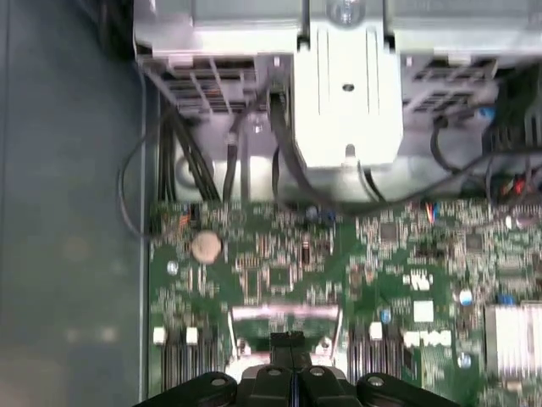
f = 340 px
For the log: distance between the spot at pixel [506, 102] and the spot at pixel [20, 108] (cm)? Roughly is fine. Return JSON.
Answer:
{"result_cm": 22}
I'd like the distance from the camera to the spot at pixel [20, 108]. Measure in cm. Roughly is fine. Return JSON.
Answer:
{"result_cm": 12}
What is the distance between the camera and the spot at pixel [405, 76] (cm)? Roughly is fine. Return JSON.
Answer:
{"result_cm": 18}
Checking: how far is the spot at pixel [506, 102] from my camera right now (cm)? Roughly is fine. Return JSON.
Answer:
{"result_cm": 17}
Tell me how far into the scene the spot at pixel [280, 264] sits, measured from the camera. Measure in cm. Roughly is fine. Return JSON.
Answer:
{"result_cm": 23}
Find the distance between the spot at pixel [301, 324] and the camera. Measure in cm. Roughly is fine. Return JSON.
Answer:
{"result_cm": 22}
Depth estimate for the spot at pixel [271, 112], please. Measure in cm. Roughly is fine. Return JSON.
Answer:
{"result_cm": 16}
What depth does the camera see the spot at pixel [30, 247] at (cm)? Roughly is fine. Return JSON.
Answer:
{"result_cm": 12}
